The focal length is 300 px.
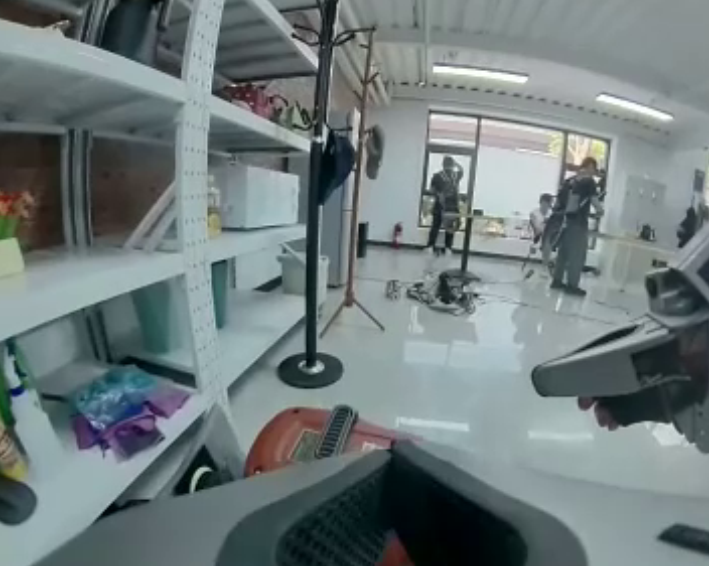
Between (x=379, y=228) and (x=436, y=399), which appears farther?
(x=379, y=228)

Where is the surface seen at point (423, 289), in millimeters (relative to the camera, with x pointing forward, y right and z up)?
(2539, 592, -49)

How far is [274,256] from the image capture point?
2.567 m

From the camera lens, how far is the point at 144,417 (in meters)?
0.653

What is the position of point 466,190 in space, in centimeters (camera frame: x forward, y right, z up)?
(479.3, 185.3, 158.2)

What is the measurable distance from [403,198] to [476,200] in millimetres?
1239

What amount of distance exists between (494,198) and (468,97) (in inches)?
69.62

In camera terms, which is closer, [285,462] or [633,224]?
[285,462]

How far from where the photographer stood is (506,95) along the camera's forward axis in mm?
4288

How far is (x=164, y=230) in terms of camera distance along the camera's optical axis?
2.718 feet

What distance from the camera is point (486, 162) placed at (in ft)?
15.207

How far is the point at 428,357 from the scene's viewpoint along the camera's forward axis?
152.4 cm

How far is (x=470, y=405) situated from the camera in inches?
44.55

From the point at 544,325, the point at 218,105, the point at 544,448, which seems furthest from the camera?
the point at 544,325

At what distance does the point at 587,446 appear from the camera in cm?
88.0

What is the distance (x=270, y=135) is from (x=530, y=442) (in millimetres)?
1504

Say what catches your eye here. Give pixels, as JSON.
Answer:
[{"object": "vacuum cleaner", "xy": [313, 440]}]

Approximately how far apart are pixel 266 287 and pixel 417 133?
3.741m
